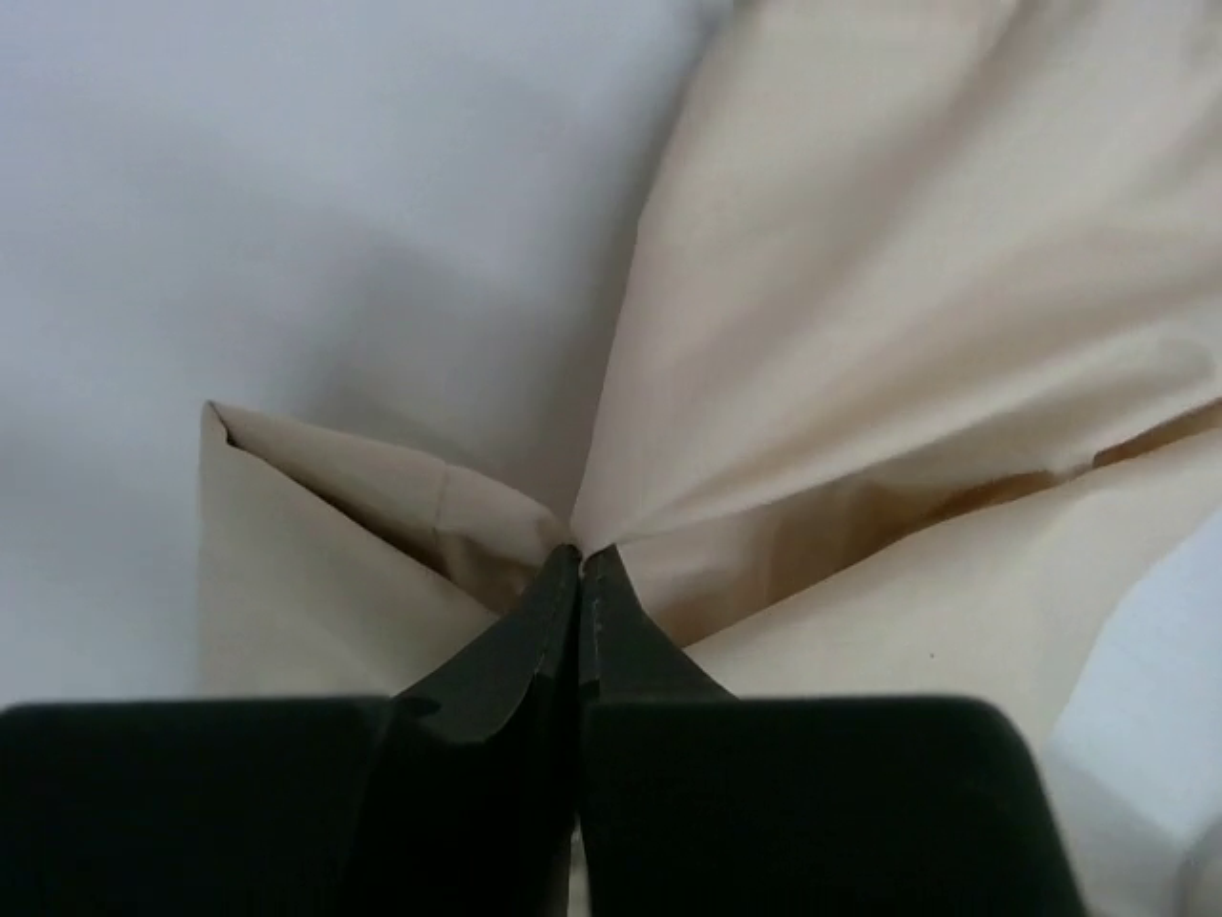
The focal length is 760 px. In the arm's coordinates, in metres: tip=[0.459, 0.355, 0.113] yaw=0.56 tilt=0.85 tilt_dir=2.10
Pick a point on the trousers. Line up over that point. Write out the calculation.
Trousers: pixel (917, 287)
Spot straight below the gripper: (589, 524)
Offset right in the picture ≈ 0.081 m
Offset up in the picture ≈ 0.061 m
Picture right, in the arm's axes = (cos(yaw), sin(yaw)) = (cos(0.56), sin(0.56)) = (0.847, 0.531)
Picture up, in the arm's axes = (-sin(yaw), cos(yaw)) = (-0.531, 0.847)
Move = offset right × picture right + offset up × picture up = 0.081 × (0.847, 0.531) + 0.061 × (-0.531, 0.847) = (0.036, 0.095) m
New position = tip + move = (0.459, 0.355) + (0.036, 0.095) = (0.495, 0.450) m
Length of the move = √(0.036² + 0.095²) = 0.102 m
Lined up already (within 0.02 m)? 0.102 ≥ 0.02, so no
